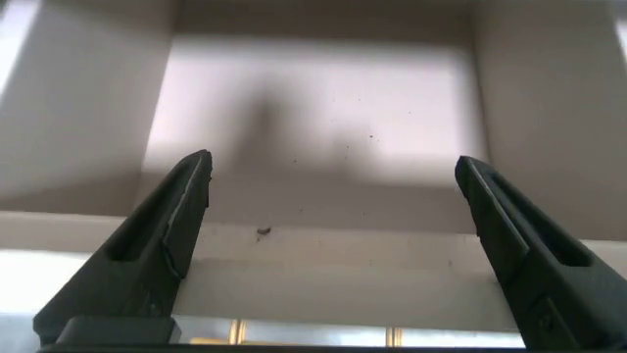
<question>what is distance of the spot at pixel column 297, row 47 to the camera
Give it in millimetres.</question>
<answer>approximately 345 millimetres</answer>
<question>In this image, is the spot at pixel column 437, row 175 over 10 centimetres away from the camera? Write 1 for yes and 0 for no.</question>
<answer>1</answer>
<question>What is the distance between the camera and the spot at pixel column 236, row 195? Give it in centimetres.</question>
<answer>approximately 29 centimetres</answer>
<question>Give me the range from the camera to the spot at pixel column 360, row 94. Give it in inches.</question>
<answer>approximately 13 inches</answer>
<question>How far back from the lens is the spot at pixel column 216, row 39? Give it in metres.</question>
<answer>approximately 0.34 metres</answer>
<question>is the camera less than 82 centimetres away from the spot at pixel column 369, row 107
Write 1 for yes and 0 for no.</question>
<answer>1</answer>
